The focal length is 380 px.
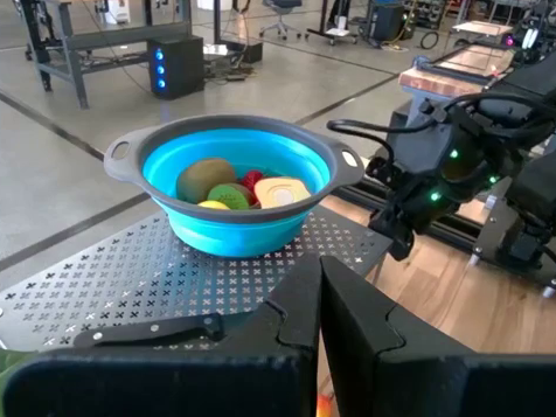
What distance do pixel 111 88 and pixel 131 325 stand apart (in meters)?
3.664

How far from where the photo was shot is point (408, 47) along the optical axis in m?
5.339

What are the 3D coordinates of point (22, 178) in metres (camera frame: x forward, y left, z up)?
(2.208, 1.488, 0.177)

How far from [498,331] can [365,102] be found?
3.347 meters

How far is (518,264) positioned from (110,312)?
568 millimetres

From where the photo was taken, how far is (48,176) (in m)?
2.241

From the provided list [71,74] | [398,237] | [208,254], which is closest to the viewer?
[208,254]

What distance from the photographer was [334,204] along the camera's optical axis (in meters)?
0.706

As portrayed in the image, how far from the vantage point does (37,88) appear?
3331 millimetres

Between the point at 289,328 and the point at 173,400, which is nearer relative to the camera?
the point at 173,400

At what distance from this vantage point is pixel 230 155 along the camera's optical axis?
445mm

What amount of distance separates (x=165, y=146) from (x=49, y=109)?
317.4 centimetres

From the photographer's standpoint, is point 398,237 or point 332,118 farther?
point 332,118

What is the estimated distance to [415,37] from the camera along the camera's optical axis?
5.534 meters

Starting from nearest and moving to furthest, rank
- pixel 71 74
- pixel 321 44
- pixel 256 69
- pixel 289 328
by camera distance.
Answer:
pixel 289 328
pixel 71 74
pixel 256 69
pixel 321 44

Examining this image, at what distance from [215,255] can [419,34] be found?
620.6cm

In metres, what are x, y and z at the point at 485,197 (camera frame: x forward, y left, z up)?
(0.750, -0.417, 0.021)

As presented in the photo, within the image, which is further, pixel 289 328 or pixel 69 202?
pixel 69 202

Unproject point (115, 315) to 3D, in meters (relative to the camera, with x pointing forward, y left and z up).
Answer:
(0.301, 0.130, -0.086)

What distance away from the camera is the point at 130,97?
331.6 cm

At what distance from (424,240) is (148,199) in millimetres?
1792

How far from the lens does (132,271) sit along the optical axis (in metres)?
0.345

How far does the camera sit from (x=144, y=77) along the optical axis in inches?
143.59
